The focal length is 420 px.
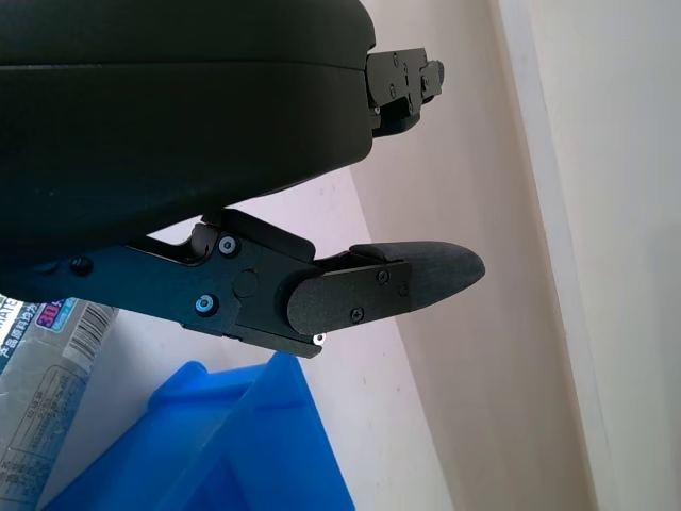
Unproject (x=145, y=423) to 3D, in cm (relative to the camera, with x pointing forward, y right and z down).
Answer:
(20.3, -9.5, 8.4)

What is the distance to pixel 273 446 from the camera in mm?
232

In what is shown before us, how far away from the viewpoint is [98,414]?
0.618 feet

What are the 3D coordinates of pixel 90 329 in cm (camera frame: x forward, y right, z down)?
(12.0, -7.2, 2.3)

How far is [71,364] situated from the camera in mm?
109

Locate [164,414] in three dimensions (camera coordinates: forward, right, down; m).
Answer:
(0.204, -0.086, 0.080)

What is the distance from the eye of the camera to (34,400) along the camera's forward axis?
9.6 cm

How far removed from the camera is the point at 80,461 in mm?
179

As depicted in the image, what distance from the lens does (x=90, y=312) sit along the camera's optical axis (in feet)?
0.397

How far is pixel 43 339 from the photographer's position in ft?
0.337

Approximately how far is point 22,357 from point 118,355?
0.111 m

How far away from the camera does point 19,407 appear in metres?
0.092

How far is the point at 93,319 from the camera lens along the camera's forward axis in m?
0.121

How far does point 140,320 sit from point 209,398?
5.5cm
